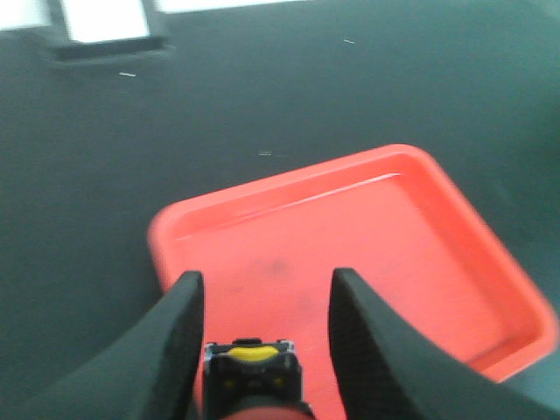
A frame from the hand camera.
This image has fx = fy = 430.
Question: Report the point-to-point distance between point (409, 122) and point (512, 154). Measure in centimetres. Leave out the unit.
Answer: 14.8

Question: Which of these two is further from the camera: point (512, 154), point (13, 187)?
Answer: point (512, 154)

Question: Which of the two, point (185, 284) or point (256, 263), is further from the camera?
Answer: point (256, 263)

Question: what is distance of point (333, 247) to the camera
Measure in centimetres. Leave out the unit.
Answer: 47.1

Question: Could you check if point (409, 122) is closer to the camera than 100 cm? (yes/no)
Answer: Yes.

Question: Give the 3D distance separating point (256, 263) and point (236, 31). Measure in centimetres. Leave out the unit.
Answer: 42.2

Question: Give an estimate of the distance between point (13, 187) and point (333, 247). Measure in centimetres. Leave out the unit.
Answer: 34.8

Question: From where this photo was taken, how far away is point (236, 31) (centimetres)? Leave out the unit.
Answer: 70.0

